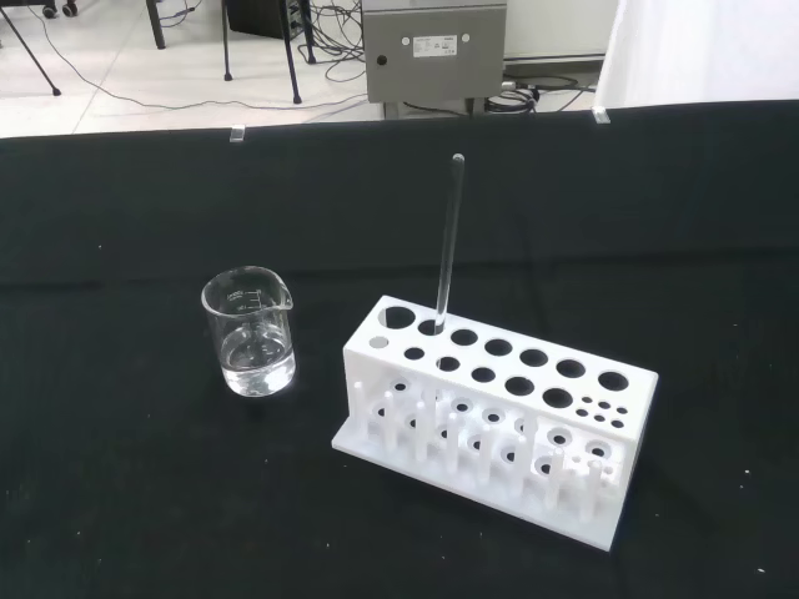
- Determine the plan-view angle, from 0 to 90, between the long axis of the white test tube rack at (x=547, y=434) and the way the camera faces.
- 62 deg.
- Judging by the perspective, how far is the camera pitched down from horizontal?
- 40 deg.
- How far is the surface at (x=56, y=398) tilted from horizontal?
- 0 deg.
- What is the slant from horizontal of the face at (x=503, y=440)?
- 87 deg.
